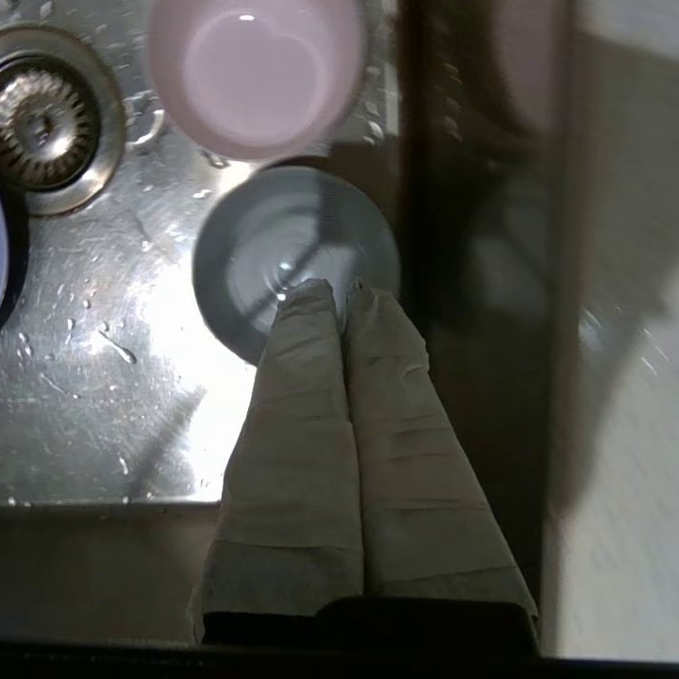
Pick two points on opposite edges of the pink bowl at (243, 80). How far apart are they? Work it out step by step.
Actual size ≈ 12.6 cm
Endpoints: (152, 80), (359, 80)
Size in the image = 359 − 152 = 207 px
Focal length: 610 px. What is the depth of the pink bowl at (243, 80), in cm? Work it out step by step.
Depth = focal length × actual size / size in the image = 610 × 12.6 / 207 = 37.1 cm
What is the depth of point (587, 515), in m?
0.210
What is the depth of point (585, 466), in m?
0.209
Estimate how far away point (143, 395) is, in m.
0.424
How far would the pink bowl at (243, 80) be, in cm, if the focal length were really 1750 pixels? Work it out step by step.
Depth = focal length × actual size / size in the image = 1750 × 12.6 / 207 = 106.5 cm
